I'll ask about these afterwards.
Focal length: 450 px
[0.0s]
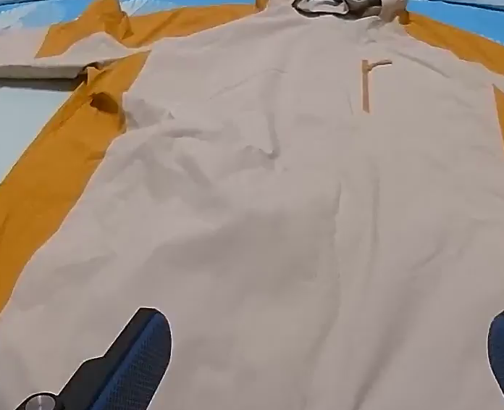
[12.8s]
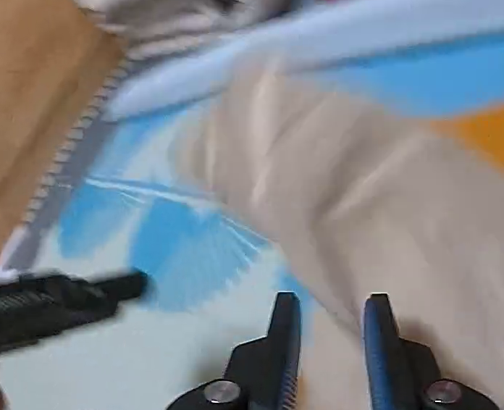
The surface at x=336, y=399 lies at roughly 27 centimetres from the camera.
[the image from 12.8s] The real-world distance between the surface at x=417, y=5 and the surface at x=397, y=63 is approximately 9 centimetres.
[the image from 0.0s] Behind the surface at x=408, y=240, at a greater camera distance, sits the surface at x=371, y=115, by 13 centimetres.
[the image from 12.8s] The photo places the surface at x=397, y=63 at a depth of 48 centimetres.
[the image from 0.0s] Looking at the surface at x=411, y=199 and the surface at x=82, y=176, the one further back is the surface at x=82, y=176.
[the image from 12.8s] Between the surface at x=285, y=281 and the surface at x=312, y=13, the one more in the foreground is the surface at x=285, y=281.
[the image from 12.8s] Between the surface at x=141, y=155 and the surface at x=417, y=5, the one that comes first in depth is the surface at x=417, y=5.
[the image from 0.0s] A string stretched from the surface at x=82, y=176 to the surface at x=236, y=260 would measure 20 centimetres.
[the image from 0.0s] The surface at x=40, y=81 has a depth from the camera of 60 centimetres.
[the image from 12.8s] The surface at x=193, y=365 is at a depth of 42 centimetres.
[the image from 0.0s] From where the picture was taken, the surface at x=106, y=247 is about 36 centimetres away.
